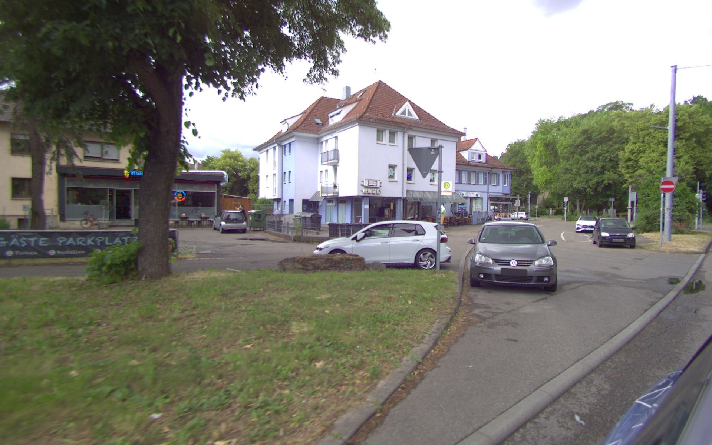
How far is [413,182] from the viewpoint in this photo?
110 feet

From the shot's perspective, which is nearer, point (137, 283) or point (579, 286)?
point (137, 283)

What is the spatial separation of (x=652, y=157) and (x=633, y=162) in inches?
125

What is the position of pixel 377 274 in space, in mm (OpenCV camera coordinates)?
(554, 1145, 7772)

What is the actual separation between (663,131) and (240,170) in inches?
1821

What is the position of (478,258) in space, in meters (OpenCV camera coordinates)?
(2.76, 0.84, 7.96)

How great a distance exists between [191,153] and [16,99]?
323 cm

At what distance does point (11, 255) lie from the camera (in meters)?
11.2

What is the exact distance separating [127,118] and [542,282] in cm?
920

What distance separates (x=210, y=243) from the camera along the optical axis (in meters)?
17.3

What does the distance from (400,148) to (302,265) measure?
2425cm

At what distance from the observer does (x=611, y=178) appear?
56.7 m

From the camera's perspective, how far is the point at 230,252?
46.7ft

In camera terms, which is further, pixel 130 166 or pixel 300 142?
pixel 300 142

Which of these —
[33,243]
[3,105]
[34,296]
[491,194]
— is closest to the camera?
[34,296]

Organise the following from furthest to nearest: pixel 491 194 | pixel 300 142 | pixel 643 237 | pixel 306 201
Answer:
pixel 491 194
pixel 306 201
pixel 300 142
pixel 643 237

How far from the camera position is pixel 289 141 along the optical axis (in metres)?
38.2

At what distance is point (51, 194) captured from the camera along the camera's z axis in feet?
81.5

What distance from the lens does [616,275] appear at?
31.9 feet

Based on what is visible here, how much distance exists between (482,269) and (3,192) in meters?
29.8

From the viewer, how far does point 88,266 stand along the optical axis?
805 cm

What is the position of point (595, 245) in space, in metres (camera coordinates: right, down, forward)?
(12.25, 1.32, 18.49)

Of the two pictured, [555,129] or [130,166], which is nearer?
[130,166]
